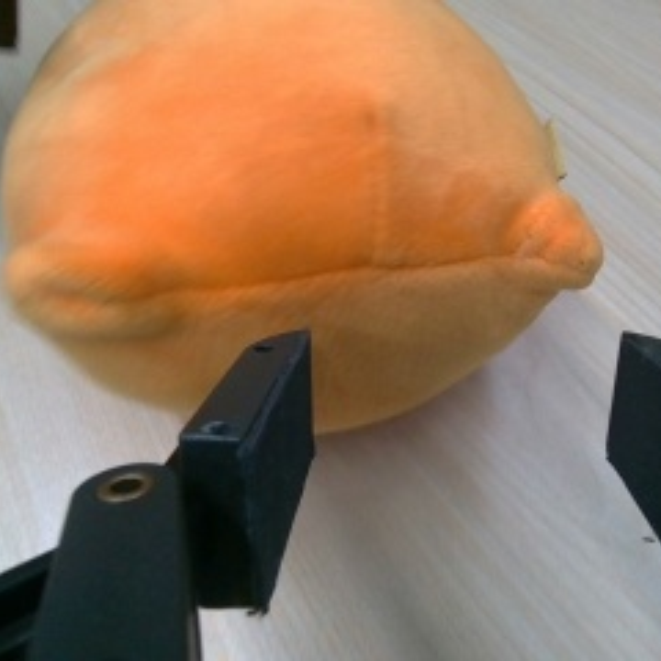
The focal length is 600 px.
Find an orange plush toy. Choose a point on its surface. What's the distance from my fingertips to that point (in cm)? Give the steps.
Where the fingertips would meet: pixel (451, 376), depth ≈ 11.2 cm
Orange plush toy: pixel (282, 172), depth ≈ 11.4 cm
Forward = object depth - fingertip depth = 11.4 - 11.2 = 0.2 cm
Right of the fingertips ≈ -3.2 cm
Down from the fingertips ≈ -3.9 cm
Straight-line distance = √(forward² + right² + down²) = √(0.2² + (-3.2)² + (-3.9)²) = 5.0 cm
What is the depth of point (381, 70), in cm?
12.1
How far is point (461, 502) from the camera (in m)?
0.164
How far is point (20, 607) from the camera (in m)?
0.063
